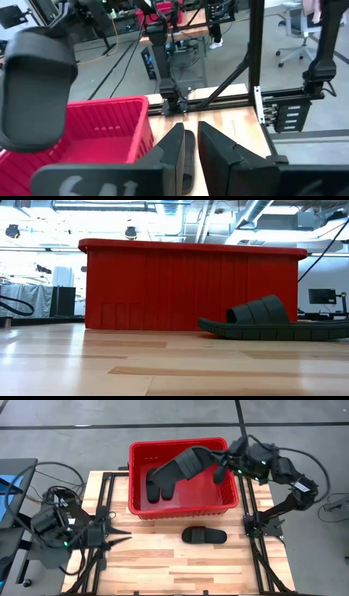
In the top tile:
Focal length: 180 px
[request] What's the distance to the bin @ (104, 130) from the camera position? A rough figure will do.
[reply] 0.8 m
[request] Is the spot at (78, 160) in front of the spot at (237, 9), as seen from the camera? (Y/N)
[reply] Y
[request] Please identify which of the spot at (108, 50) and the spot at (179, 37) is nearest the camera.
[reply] The spot at (179, 37)
